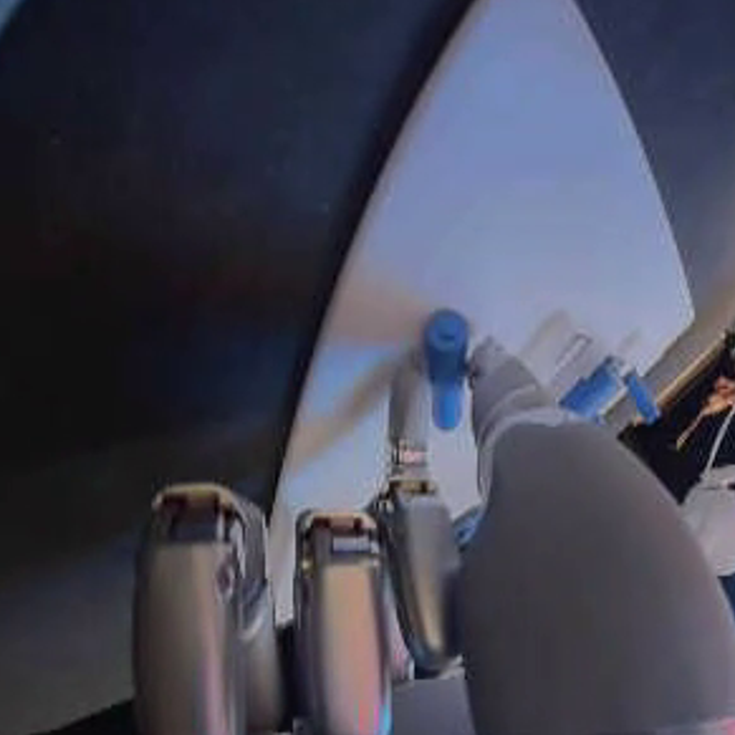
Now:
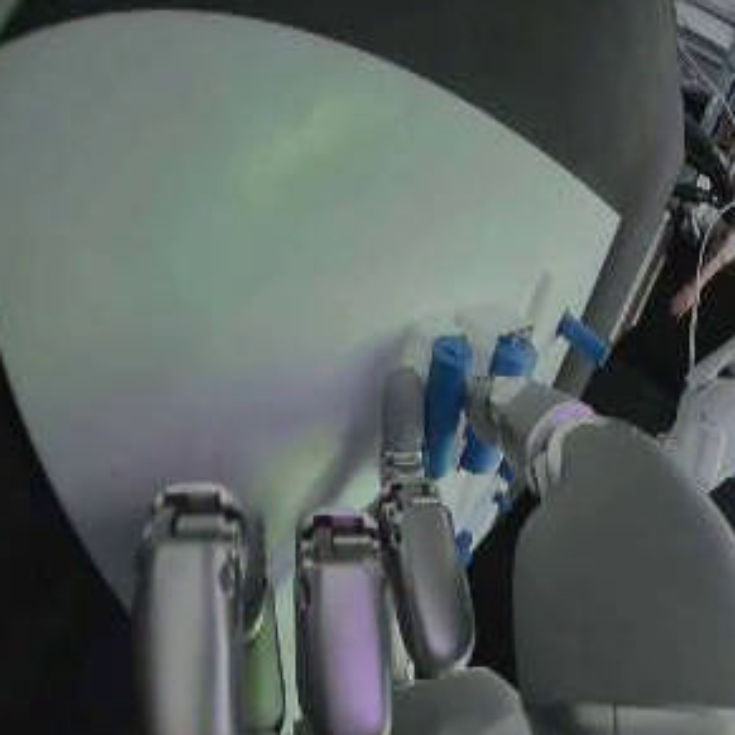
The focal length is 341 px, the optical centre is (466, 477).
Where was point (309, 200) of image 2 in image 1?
[575, 190]
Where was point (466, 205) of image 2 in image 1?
[628, 250]
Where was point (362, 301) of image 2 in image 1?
[557, 269]
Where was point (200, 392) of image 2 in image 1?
[466, 250]
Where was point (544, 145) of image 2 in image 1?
[680, 237]
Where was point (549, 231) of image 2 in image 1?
[655, 297]
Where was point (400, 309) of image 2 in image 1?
[568, 290]
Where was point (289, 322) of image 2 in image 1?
[526, 250]
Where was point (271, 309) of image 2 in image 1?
[525, 235]
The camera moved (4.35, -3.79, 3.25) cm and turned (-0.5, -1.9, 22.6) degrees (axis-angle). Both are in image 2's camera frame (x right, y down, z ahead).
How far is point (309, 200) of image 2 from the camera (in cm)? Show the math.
Match in image 1: (575, 190)
Lens distortion: too large to triangulate
Depth by eye ≈ 6.4 cm
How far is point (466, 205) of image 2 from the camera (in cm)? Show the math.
Match in image 1: (628, 250)
Lens distortion: too large to triangulate
Depth by eye ≈ 10.7 cm
